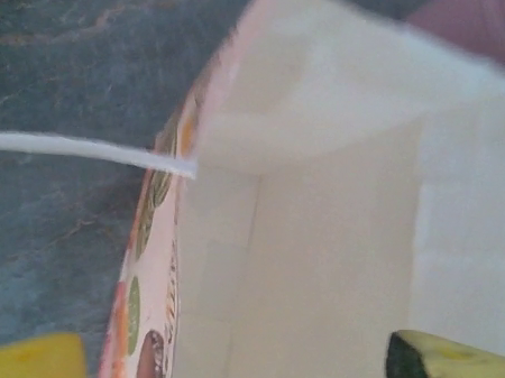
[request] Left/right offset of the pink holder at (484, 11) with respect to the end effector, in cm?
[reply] 21.1 to the right
